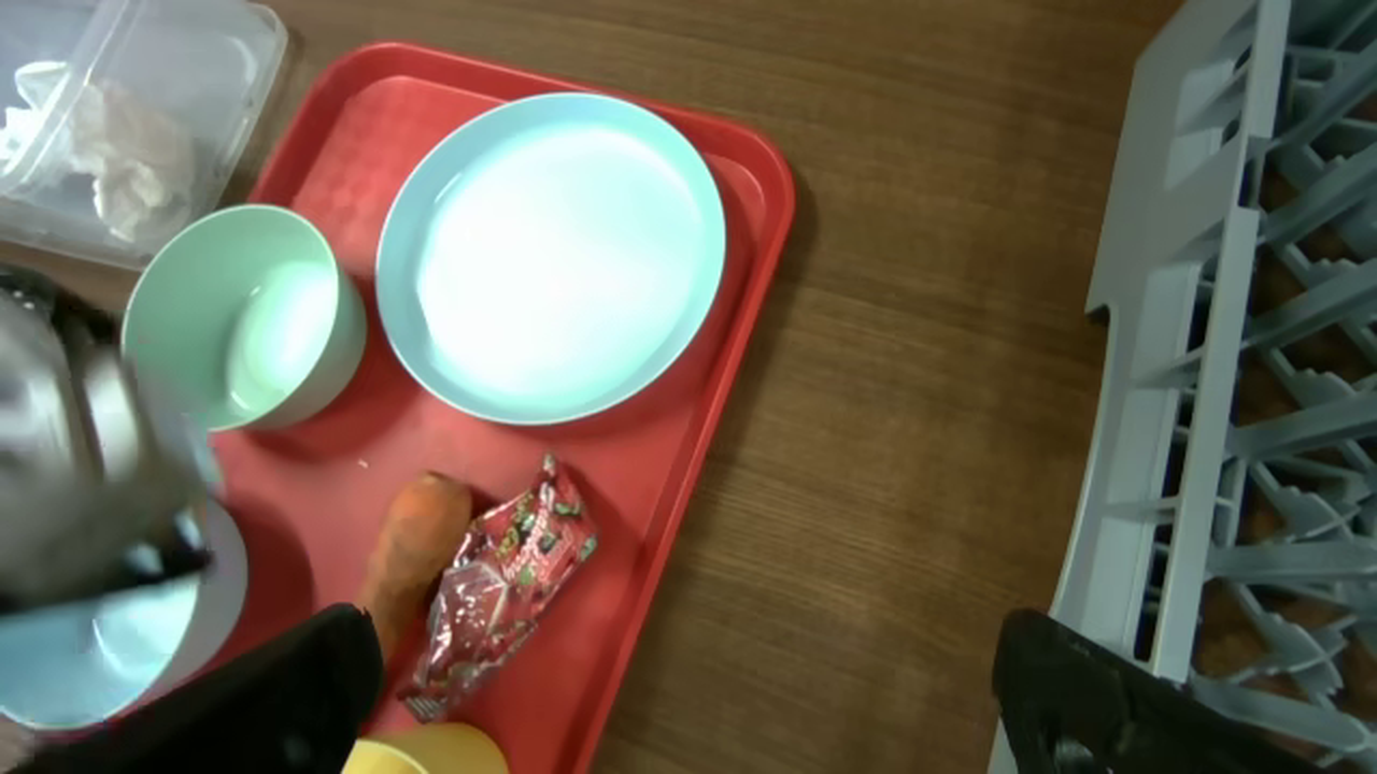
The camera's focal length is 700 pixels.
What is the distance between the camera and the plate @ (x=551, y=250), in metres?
Approx. 0.377 metres.
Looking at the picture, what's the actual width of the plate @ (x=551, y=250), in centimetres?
Approx. 18.5 centimetres.
